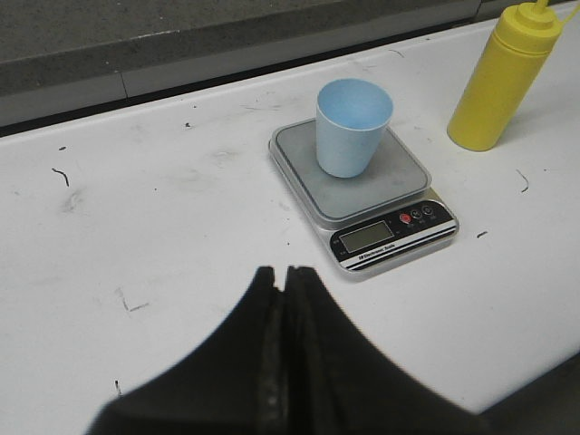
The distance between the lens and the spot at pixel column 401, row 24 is 28 in.
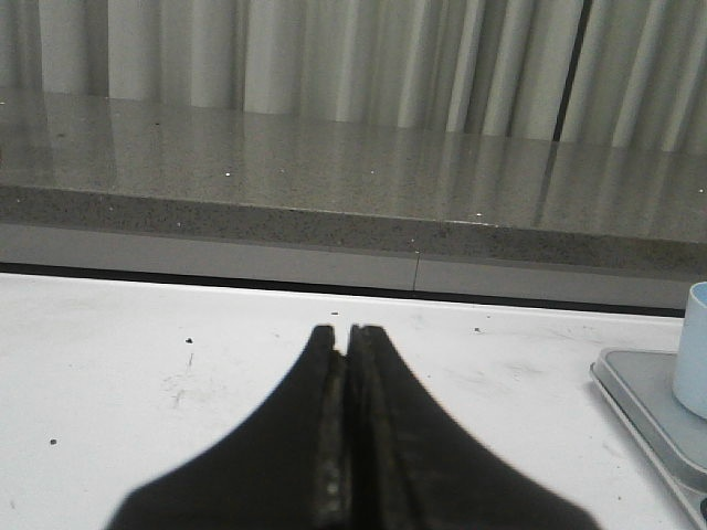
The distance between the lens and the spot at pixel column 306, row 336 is 20 in.
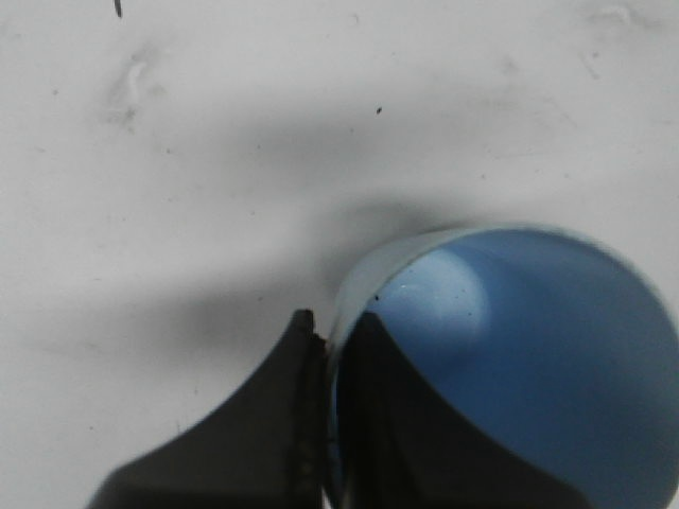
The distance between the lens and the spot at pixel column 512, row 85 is 7 in.
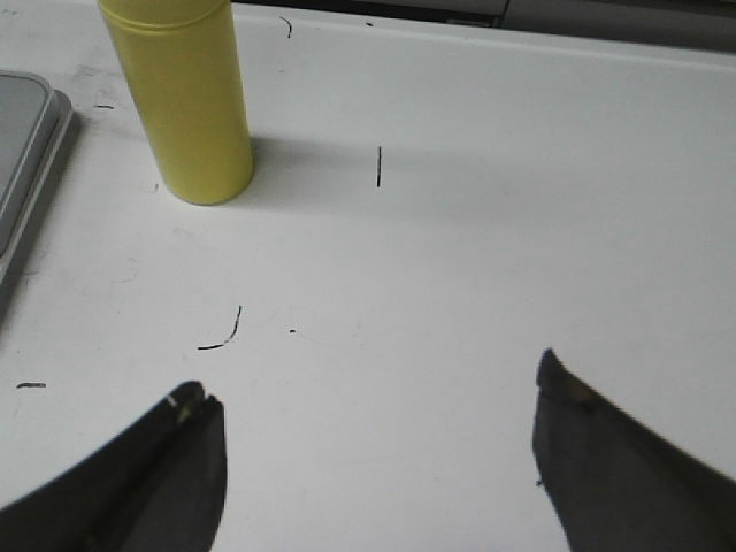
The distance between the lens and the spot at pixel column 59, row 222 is 15 in.
